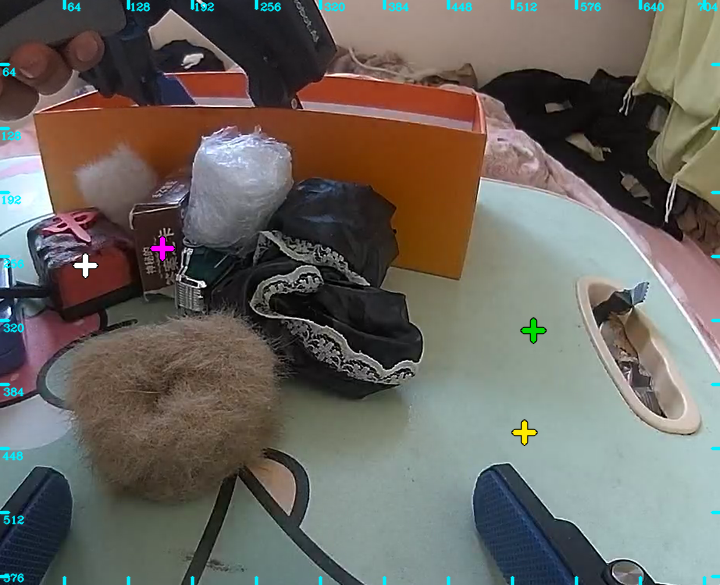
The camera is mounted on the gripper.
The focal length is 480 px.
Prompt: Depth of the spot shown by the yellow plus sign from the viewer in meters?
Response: 0.150

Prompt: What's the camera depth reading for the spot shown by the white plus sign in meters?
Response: 0.163

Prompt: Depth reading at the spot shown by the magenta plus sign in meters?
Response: 0.169

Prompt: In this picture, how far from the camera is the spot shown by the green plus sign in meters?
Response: 0.197

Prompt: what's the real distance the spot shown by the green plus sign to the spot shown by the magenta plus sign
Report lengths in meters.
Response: 0.155

